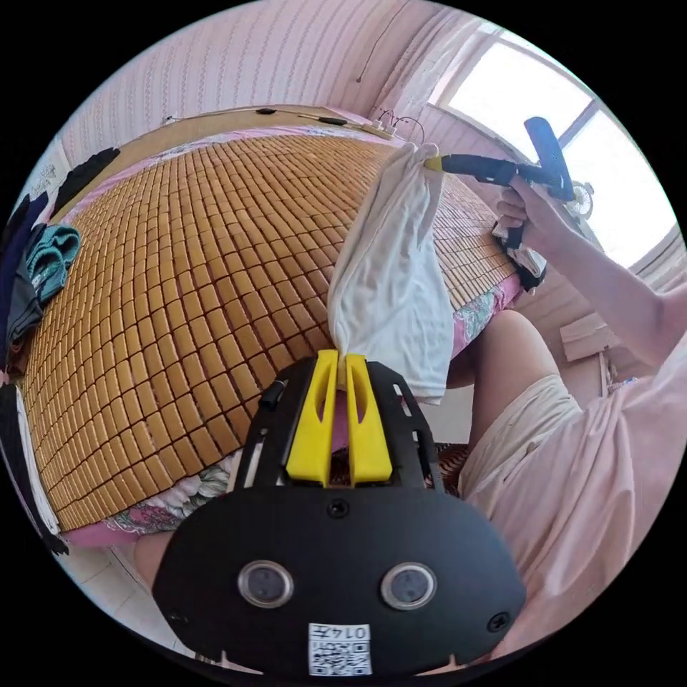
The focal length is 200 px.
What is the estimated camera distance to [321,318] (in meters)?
0.23

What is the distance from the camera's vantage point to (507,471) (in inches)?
6.65

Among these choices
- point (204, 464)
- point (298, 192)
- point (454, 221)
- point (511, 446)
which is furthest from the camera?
point (454, 221)

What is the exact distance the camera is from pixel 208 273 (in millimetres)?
210

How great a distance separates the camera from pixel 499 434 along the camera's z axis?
222 millimetres

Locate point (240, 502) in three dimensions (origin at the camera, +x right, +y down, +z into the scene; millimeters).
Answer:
(-31, 44, 44)

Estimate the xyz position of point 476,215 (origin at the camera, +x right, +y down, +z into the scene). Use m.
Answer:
(0.491, -0.507, 0.559)

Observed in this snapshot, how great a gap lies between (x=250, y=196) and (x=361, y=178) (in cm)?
28.4

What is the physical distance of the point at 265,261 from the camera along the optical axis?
0.785 feet

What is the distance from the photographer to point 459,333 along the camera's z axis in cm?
31.8

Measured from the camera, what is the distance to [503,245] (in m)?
0.49

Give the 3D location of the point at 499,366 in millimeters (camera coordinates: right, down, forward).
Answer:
(277, 29, 303)

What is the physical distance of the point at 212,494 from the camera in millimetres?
148

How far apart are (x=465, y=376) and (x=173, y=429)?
1.843 feet

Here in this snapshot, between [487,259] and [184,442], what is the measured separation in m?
0.71

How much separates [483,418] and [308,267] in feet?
1.18

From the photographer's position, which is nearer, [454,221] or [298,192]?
[298,192]

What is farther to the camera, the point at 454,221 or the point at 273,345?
the point at 454,221

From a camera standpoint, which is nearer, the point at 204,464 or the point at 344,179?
the point at 204,464

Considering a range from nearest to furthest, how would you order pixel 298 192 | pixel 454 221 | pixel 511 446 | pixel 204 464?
pixel 204 464, pixel 511 446, pixel 298 192, pixel 454 221

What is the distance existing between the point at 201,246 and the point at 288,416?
0.951 ft

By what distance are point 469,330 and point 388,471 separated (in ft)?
1.20

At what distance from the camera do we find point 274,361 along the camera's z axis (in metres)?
0.20
